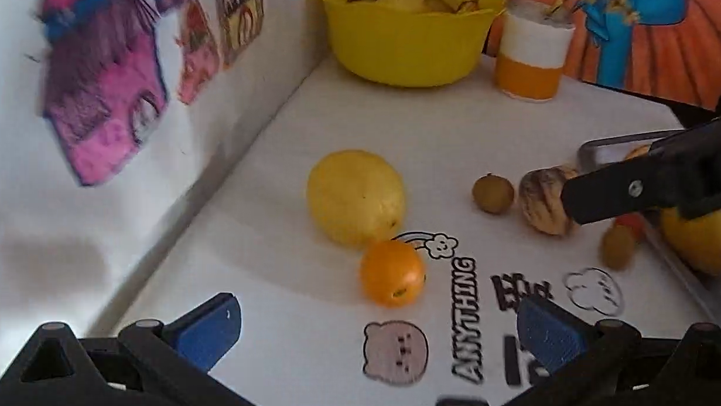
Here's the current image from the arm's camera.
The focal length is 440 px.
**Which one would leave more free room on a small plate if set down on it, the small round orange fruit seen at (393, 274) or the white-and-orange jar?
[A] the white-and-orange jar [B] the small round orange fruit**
B

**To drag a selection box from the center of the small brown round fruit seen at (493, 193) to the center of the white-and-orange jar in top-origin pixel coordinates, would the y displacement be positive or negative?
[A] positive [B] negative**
B

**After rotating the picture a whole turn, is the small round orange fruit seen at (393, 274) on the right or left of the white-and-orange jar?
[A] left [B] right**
A

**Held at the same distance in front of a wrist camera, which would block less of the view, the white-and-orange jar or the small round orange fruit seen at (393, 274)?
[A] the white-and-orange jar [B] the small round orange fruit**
B

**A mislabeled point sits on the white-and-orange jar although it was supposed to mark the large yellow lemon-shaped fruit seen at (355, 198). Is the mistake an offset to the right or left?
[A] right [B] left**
A

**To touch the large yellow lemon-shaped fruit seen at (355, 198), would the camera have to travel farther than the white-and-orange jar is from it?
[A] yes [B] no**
B

